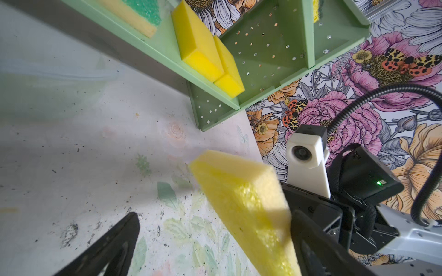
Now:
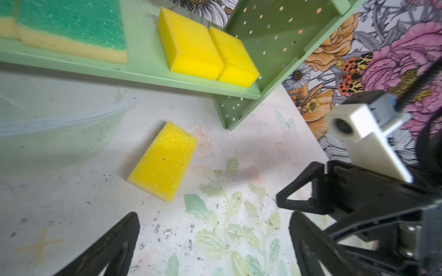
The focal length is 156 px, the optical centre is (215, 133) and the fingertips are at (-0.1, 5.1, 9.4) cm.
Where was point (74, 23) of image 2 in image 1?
out of view
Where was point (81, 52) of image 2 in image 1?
[116, 9]
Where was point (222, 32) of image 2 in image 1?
[222, 44]
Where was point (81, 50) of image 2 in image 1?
[117, 8]
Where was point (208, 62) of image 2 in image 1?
[214, 65]
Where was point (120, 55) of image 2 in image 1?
[150, 28]
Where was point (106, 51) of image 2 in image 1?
[139, 19]
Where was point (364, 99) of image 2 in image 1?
[317, 132]
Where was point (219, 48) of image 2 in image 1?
[221, 56]
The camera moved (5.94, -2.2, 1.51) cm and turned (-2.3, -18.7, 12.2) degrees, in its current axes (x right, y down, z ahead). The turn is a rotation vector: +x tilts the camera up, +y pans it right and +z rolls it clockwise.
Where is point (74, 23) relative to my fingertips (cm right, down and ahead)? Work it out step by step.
Same point in image 1: out of view, so can't triangulate
Depth ≈ 12.7 cm
Right of the camera ≈ -11.6 cm
Down from the camera ≈ -8.4 cm
Offset = (right, down, depth) - fingertips = (-11.6, -8.4, 12.7) - (-0.1, 5.1, 9.4) = (-11.5, -13.5, 3.3) cm
Would closing now pinch that exact spot? no
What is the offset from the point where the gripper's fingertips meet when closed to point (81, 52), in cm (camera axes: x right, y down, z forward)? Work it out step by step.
Same point in image 1: (116, 9)
Lens distortion: small
With the camera's turn undone = (116, 9) rotated by (2.3, 18.7, -12.2) degrees = (155, 35)
Disparity in x = 155 - 81 = 74 px
Pixels from centre = 155 - 215 = -60 px
Depth = (focal length × move right - pixels from centre × move ahead) / disparity = (156 × 5.94 - (-60) × 1.51) / 74 = (926.64 - (-90.6)) / 74 = 1017.24 / 74 = 13.7 cm
Right of the camera ≈ -11.8 cm
Down from the camera ≈ -6.7 cm
Offset = (right, down, depth) - fingertips = (-11.8, -6.7, 13.7) - (-0.1, 5.1, 9.4) = (-11.7, -11.8, 4.3) cm
Would closing now pinch that exact spot? no
